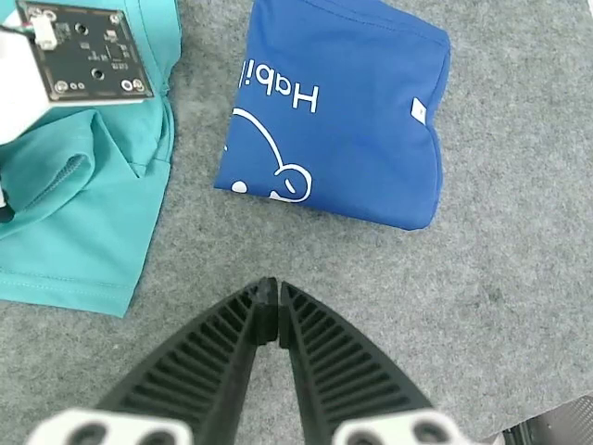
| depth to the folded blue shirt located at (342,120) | 0.294 meters. |
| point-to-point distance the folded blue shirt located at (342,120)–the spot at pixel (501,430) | 0.268 meters. |
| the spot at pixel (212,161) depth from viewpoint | 0.285 meters. |
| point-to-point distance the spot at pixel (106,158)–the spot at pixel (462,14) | 0.314 meters. |
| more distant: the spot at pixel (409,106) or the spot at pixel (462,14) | The spot at pixel (462,14). |
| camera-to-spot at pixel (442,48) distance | 0.318 meters. |
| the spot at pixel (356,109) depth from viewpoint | 0.298 meters. |
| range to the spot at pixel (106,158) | 0.264 meters. |
